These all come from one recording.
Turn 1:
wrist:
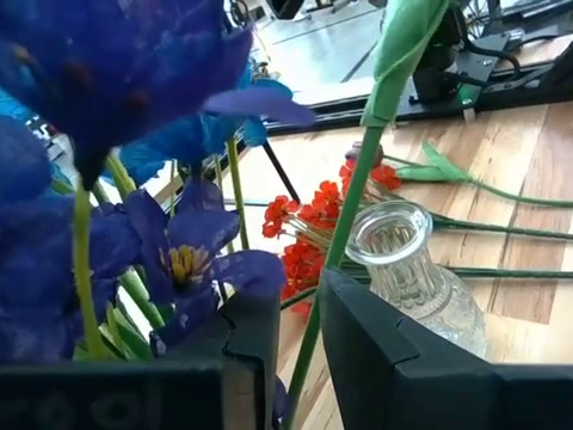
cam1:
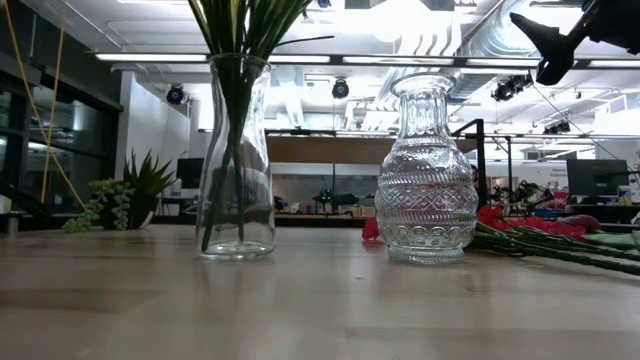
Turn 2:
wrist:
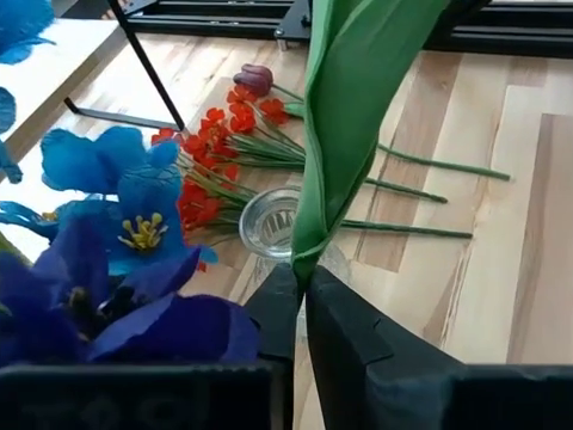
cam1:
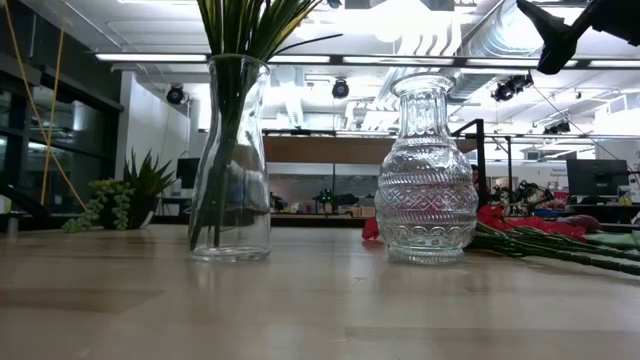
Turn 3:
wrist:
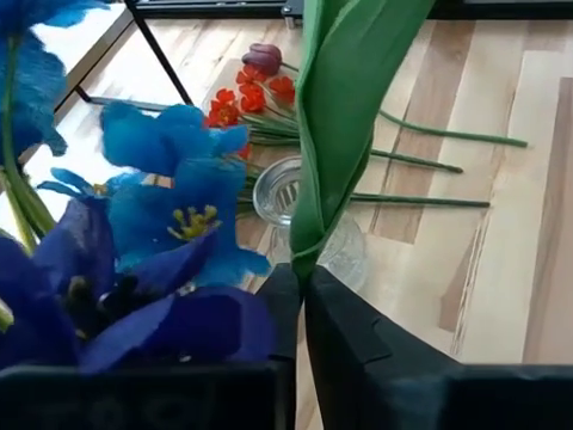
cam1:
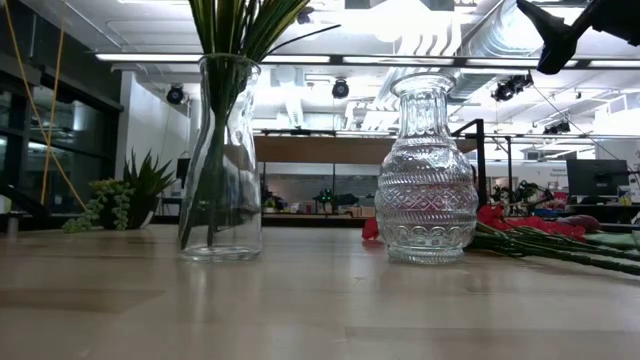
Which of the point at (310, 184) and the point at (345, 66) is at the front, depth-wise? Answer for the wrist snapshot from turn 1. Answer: The point at (310, 184).
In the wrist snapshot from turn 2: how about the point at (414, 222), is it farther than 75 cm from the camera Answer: No.
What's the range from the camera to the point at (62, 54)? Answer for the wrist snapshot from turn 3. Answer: 34.9 cm.
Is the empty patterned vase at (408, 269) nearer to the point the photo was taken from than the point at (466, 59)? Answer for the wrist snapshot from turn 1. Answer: Yes.
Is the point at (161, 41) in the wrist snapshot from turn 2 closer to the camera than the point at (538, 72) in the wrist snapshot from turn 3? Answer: No.
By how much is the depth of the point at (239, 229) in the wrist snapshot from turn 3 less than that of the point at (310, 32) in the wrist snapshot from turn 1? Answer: 448.8 cm.
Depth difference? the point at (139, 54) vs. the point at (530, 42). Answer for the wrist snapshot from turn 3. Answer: 16.9 cm.
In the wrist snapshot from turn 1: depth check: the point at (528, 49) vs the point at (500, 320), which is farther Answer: The point at (528, 49).
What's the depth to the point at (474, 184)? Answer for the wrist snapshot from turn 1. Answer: 41.1 cm.
